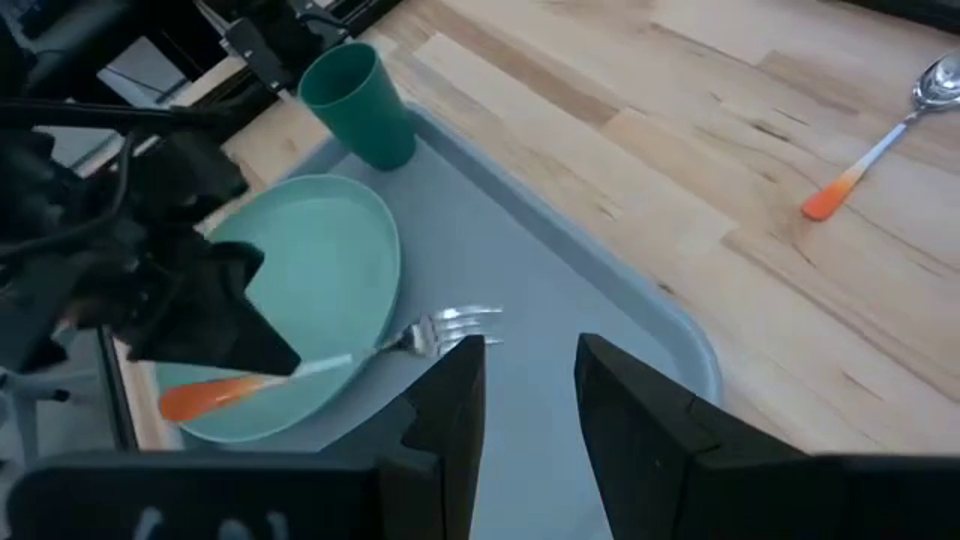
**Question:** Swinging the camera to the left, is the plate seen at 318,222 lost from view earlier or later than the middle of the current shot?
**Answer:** later

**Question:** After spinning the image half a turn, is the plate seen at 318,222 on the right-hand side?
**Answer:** yes

